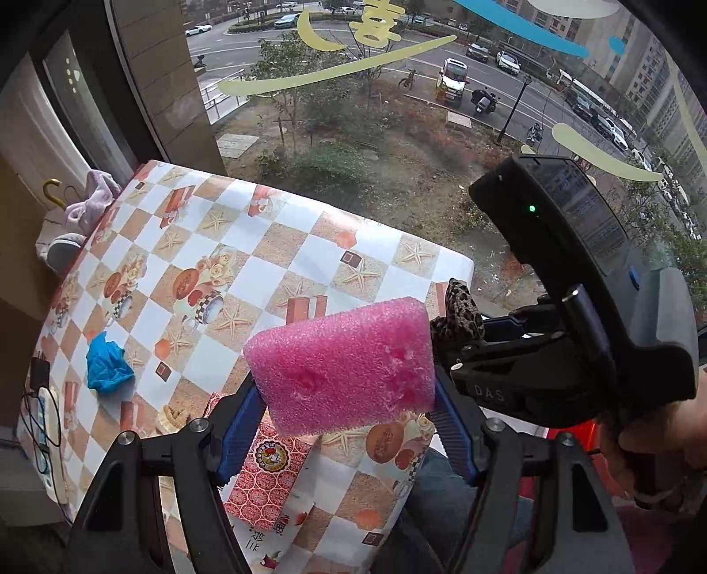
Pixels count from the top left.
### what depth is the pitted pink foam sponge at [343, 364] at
about 9.7 centimeters

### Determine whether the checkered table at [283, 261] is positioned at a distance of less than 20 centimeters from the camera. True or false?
false

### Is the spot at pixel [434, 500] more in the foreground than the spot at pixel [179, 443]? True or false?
false

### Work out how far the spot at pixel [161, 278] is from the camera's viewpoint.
about 35.8 centimeters

